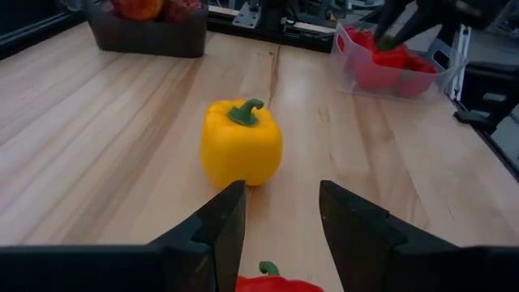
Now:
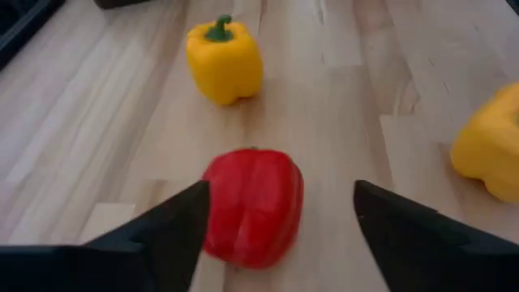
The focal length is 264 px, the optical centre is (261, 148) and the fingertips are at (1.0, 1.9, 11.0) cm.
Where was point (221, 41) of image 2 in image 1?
[245, 124]
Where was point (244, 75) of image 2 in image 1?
[260, 164]
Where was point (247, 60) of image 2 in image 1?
[268, 150]
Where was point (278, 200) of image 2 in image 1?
out of view
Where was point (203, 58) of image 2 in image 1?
[221, 137]
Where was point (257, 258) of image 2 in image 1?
out of view
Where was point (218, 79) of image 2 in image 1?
[232, 162]
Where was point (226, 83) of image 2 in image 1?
[239, 168]
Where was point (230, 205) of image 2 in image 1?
out of view
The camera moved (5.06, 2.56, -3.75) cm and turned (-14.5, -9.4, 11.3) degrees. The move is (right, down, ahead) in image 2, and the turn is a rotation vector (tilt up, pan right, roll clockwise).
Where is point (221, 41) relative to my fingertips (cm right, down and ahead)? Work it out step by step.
Same point in image 1: (245, 124)
Lens distortion: small
Corrected for the turn = (245, 124) rotated by (14.5, 9.4, -11.3) degrees = (277, 53)
Disparity in x = 277 - 221 = 56 px
Pixels from centre = 277 - 261 = 16 px
Depth = (focal length * move right - pixels from centre * move ahead) / disparity = (264 * 5.06 - 16 * (-3.75)) / 56 = (1335.84 - (-60)) / 56 = 1395.84 / 56 = 24.9 cm
Right of the camera = (x - centre x) * depth / focal length = (221 - 261) * 24.9 / 264 = -3.8 cm
Down from the camera = (y - centre y) * depth / focal length = (41 - 148) * 24.9 / 264 = -10.1 cm
Offset = (right, down, depth) - fingertips = (-3.8, -10.1, 24.9) - (1.0, 1.9, 11.0) = (-4.8, -12.0, 13.9) cm
Between the fingers? no
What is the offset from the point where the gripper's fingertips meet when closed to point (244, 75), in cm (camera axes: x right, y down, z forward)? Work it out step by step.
Same point in image 1: (260, 164)
Lens distortion: small
Corrected for the turn = (260, 164) rotated by (14.5, 9.4, -11.3) degrees = (301, 92)
Disparity in x = 301 - 244 = 57 px
Pixels from centre = 301 - 261 = 40 px
Depth = (focal length * move right - pixels from centre * move ahead) / disparity = (264 * 5.06 - 40 * (-3.75)) / 57 = (1335.84 - (-150)) / 57 = 1485.84 / 57 = 26.1 cm
Right of the camera = (x - centre x) * depth / focal length = (244 - 261) * 26.1 / 264 = -1.7 cm
Down from the camera = (y - centre y) * depth / focal length = (75 - 148) * 26.1 / 264 = -7.2 cm
Offset = (right, down, depth) - fingertips = (-1.7, -7.2, 26.1) - (1.0, 1.9, 11.0) = (-2.7, -9.1, 15.1) cm
Between the fingers? no
